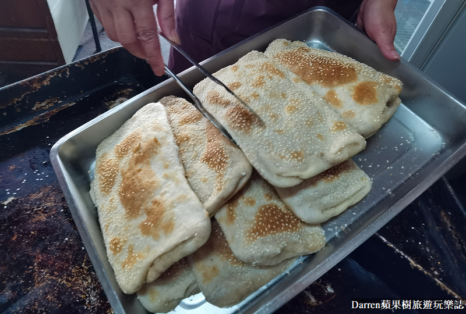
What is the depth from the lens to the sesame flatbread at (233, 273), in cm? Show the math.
Opposite edges: (211, 220), (297, 259)
Physical size across the line of sight ≈ 10.1 cm
Size in the image = √((297 − 211)² + (259 − 220)²) = 94 px
Focal length ≈ 300 px
Depth = focal length × physical size ÷ size in the image = 300 × 10.1 ÷ 94 = 32.2 cm
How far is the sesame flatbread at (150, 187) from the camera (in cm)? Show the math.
Opposite edges: (114, 131), (170, 267)
Physical size across the line of sight ≈ 15.8 cm
Size in the image = √((170 − 114)² + (267 − 131)²) = 147 px
Depth = focal length × physical size ÷ size in the image = 300 × 15.8 ÷ 147 = 32.2 cm
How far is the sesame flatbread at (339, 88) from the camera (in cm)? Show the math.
Opposite edges: (276, 38), (381, 126)
Physical size across the line of sight ≈ 18.3 cm
Size in the image = √((381 − 276)² + (126 − 38)²) = 137 px
Depth = focal length × physical size ÷ size in the image = 300 × 18.3 ÷ 137 = 40.1 cm
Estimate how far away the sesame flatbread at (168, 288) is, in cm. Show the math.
Opposite edges: (143, 306), (193, 273)
Physical size across the line of sight ≈ 6.3 cm
Size in the image = √((193 − 143)² + (306 − 273)²) = 60 px
Depth = focal length × physical size ÷ size in the image = 300 × 6.3 ÷ 60 = 31.5 cm
